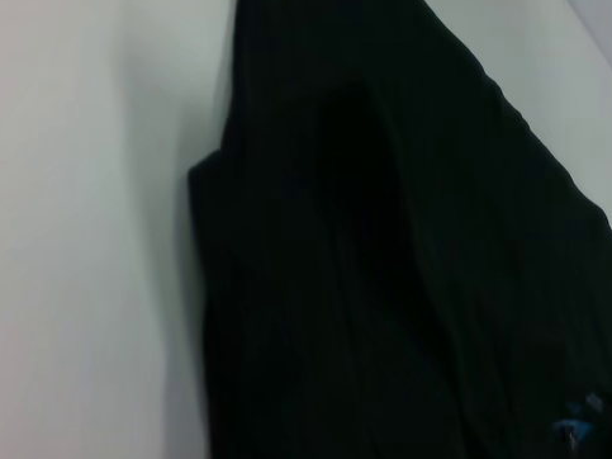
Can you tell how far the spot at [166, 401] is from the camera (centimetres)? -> 19.9 cm
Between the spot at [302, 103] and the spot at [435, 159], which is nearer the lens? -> the spot at [302, 103]
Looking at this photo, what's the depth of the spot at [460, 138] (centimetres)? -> 46.2 cm
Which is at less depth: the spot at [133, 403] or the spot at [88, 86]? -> the spot at [133, 403]
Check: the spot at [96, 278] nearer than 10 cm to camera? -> nope
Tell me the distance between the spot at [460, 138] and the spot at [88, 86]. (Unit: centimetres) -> 28.4 cm
